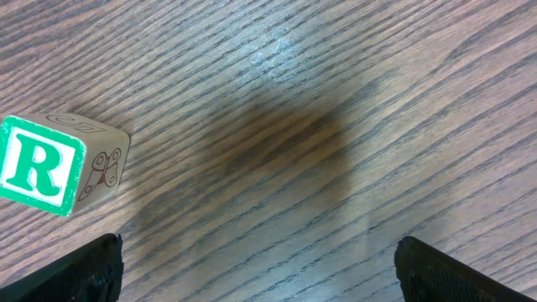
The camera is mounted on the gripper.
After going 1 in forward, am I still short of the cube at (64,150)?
No
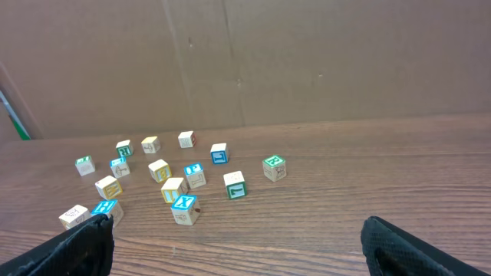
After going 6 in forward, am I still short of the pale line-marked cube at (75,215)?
Yes
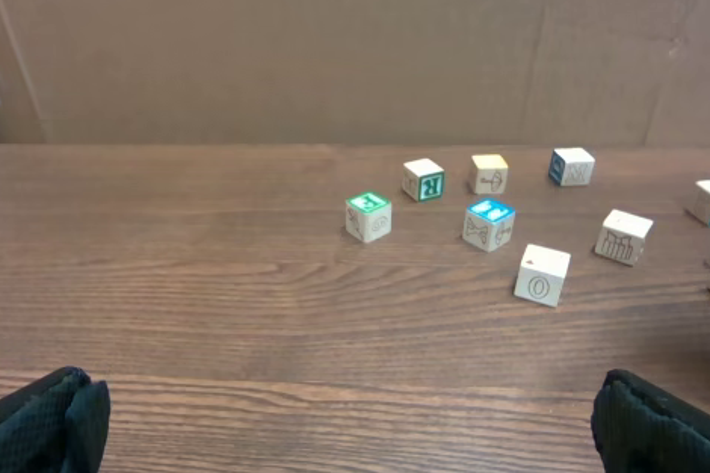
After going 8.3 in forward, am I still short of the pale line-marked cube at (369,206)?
Yes
